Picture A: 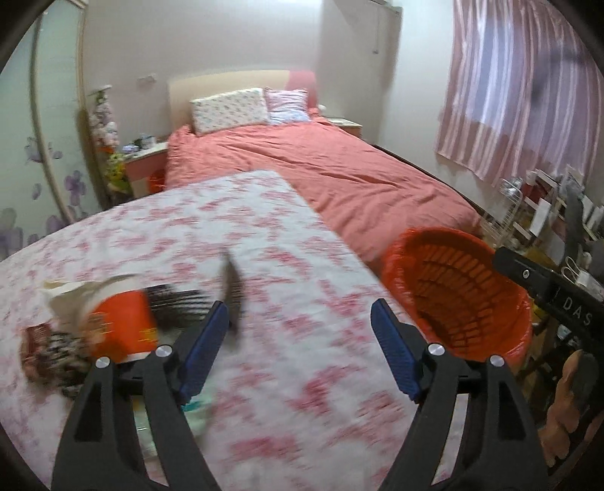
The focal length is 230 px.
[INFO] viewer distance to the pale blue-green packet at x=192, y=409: 13.2 cm
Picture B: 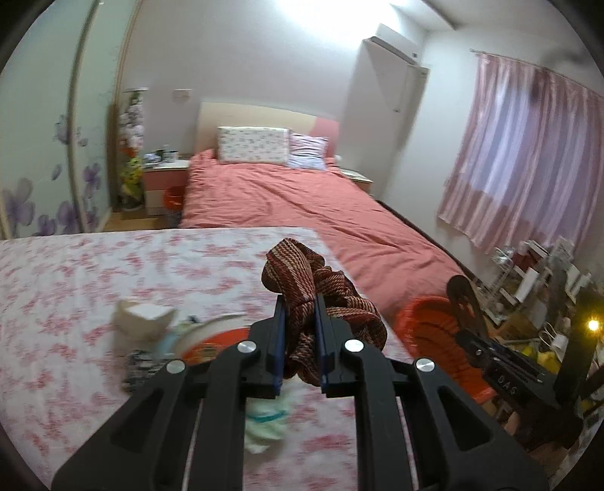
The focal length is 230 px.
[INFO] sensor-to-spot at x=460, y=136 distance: 200.7 cm
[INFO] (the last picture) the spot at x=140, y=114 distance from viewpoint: 140.6 cm
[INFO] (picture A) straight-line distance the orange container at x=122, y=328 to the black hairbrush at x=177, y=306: 5.6 cm
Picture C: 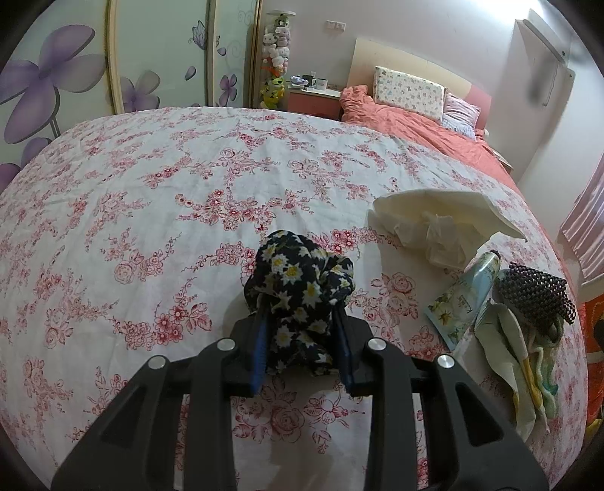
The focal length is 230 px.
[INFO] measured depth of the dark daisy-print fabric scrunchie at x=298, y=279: 9.7 cm
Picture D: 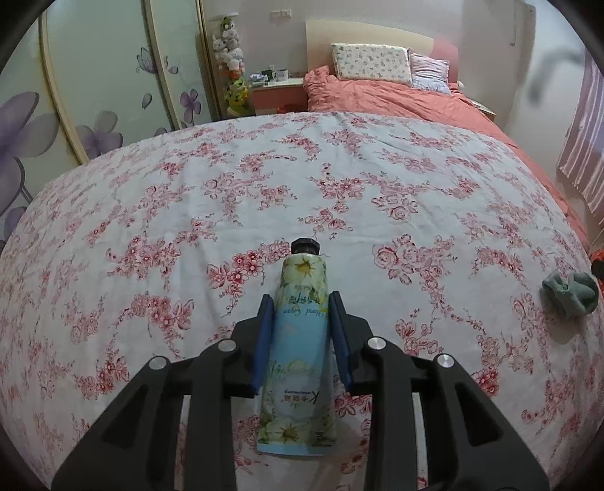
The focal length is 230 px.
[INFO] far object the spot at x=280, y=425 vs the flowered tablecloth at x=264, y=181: the flowered tablecloth at x=264, y=181
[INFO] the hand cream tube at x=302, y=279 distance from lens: 11.4 cm
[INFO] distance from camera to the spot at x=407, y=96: 126.3 cm
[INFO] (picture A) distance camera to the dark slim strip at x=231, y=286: 24.5 cm
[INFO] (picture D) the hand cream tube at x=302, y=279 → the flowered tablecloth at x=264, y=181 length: 12.1 cm
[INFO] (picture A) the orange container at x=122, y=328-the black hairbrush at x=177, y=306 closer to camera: the orange container
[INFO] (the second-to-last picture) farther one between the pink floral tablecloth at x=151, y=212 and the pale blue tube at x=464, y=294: the pink floral tablecloth
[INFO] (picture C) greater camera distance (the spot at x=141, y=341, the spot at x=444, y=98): the spot at x=444, y=98
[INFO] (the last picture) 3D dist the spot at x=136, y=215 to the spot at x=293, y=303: 18.8 cm
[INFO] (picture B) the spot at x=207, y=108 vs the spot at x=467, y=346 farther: the spot at x=207, y=108
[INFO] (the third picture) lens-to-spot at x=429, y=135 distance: 126.5 cm
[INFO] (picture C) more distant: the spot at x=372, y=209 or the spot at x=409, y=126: the spot at x=409, y=126
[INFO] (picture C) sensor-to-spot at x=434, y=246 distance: 14.5 cm
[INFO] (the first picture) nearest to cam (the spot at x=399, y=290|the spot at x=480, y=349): the spot at x=399, y=290
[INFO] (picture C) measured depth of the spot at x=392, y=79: 141.9 cm
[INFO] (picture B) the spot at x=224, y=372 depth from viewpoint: 6.2 cm
